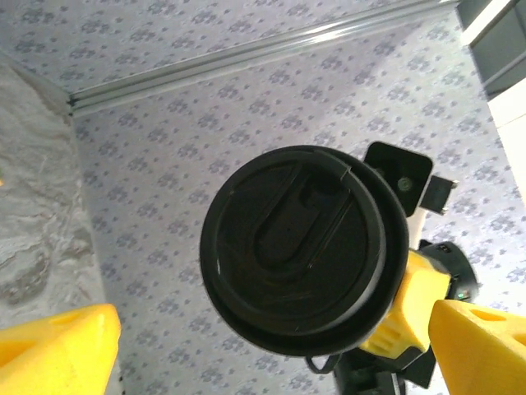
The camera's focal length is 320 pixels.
Input: How much more forward travel do the fingers need to be level with the round black lid located at (305,248)?
A. 3.1 cm
B. 0.9 cm
C. 5.7 cm
D. 1.7 cm
Output: A
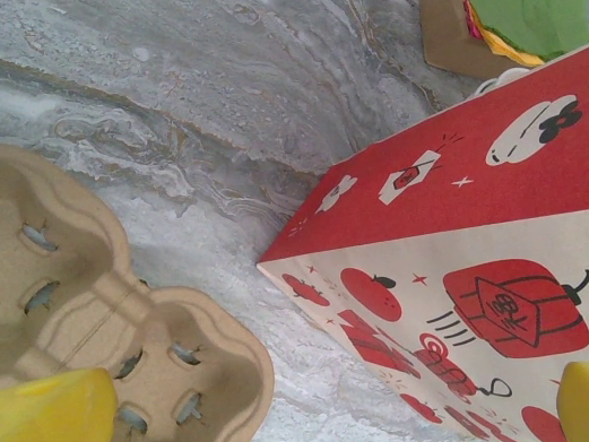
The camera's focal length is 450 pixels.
Input: How much more forward travel do the fingers need to be level with the empty cardboard carrier located at (63,291)?
A. 5.1 cm
B. 13.0 cm
C. 20.9 cm
D. 8.2 cm
Output: B
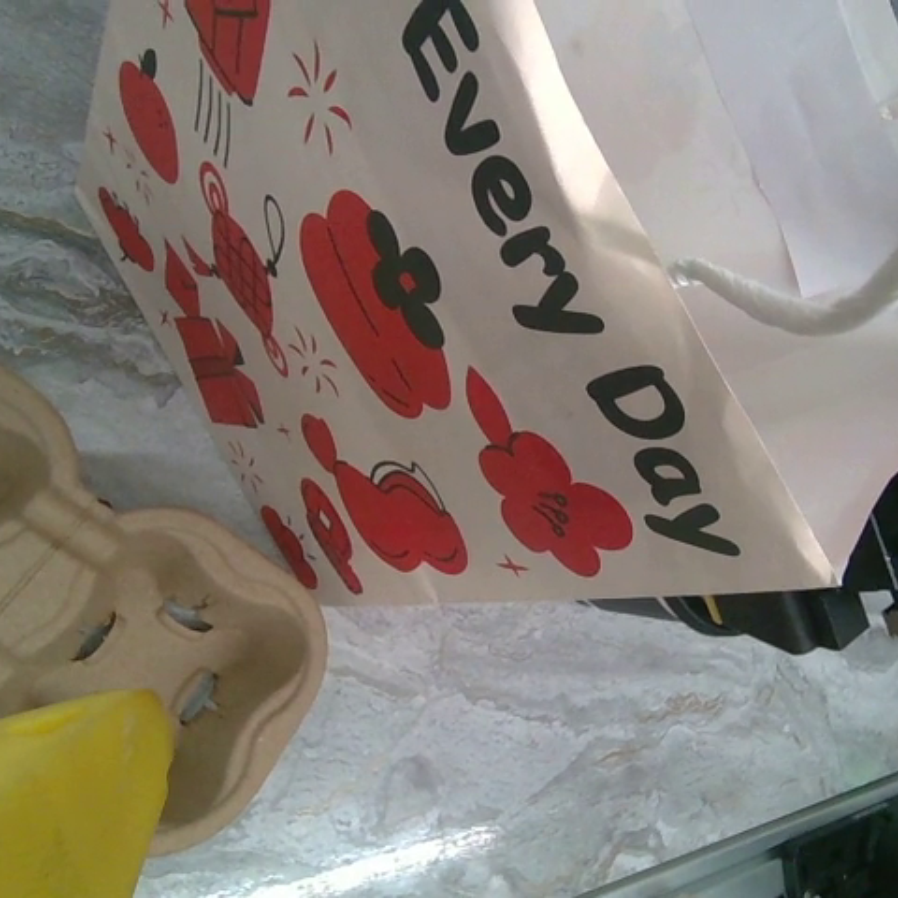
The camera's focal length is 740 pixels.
Input: How much more forward travel do the fingers need to be level with the carrier located at (85,599)?
A. 3.0 cm
B. 27.7 cm
C. 13.2 cm
D. 6.3 cm
Output: C
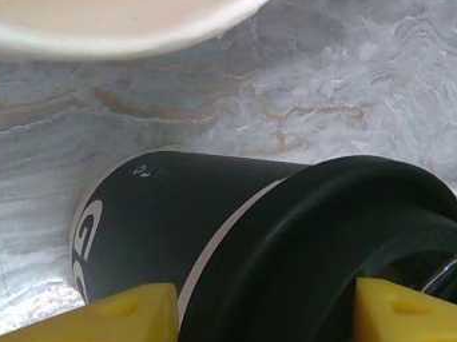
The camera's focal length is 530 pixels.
Input: How much more forward travel do the fingers need to be level with the lid located at (298,261) (cm)?
Output: 0.5 cm
